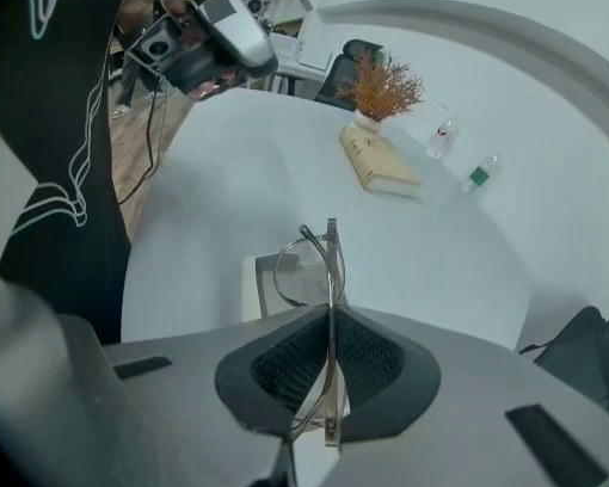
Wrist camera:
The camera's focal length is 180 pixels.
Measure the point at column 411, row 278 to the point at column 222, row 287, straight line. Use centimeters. The point at column 411, row 278 and the point at column 222, row 287 sit about 25.7 cm from each other.
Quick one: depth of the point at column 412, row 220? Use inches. From where the picture was taken, the point at column 412, row 220 is about 13.0 in away.
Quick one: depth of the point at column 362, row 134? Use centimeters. From the lens, the point at column 362, row 134 is about 40.9 cm away.
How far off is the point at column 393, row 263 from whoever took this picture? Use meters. Looking through the camera, the point at column 393, row 263 is about 0.257 m away.
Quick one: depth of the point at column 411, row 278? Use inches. The point at column 411, row 278 has a depth from the camera of 9.8 in.
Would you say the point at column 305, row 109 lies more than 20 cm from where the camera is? yes
